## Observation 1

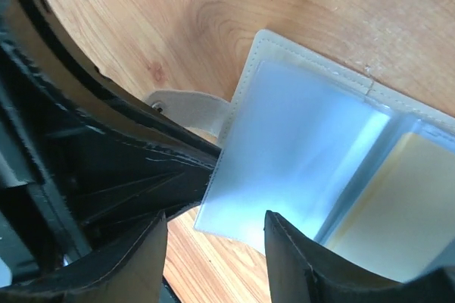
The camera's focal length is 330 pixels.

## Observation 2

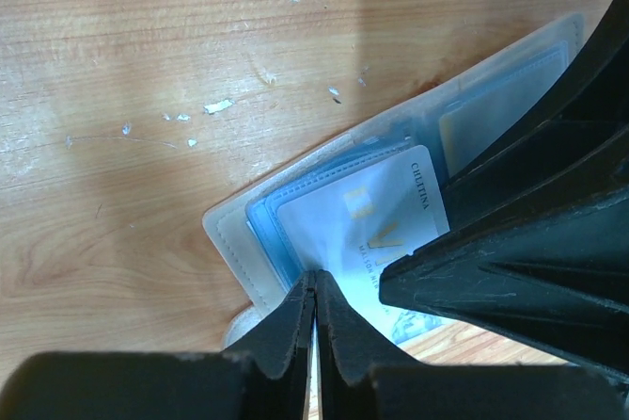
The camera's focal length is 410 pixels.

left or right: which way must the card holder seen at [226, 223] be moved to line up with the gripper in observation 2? right
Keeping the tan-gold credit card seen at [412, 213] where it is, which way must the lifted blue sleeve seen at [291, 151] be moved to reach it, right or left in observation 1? right
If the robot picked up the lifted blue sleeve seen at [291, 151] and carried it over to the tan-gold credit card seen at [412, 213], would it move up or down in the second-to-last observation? down
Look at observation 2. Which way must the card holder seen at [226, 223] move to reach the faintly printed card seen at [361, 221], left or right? right
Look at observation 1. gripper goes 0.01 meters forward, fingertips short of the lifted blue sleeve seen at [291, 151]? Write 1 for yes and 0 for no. 1
